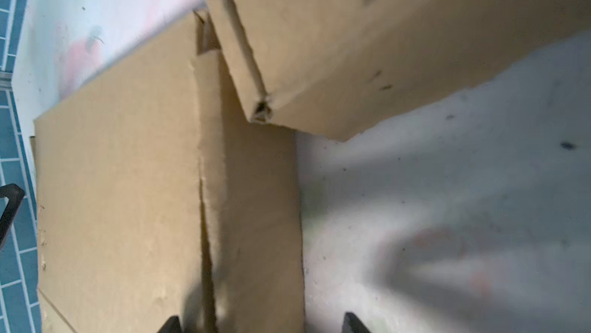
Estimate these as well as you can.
The answer for where the box @ x=169, y=217 is vertically in the image relative to the cardboard @ x=356, y=31 is down.
the depth move for the cardboard @ x=356, y=31 to reach the box @ x=169, y=217, relative to the camera, is farther
Taking the cardboard @ x=356, y=31 as reference, the box @ x=169, y=217 appears on the left side in the photo.
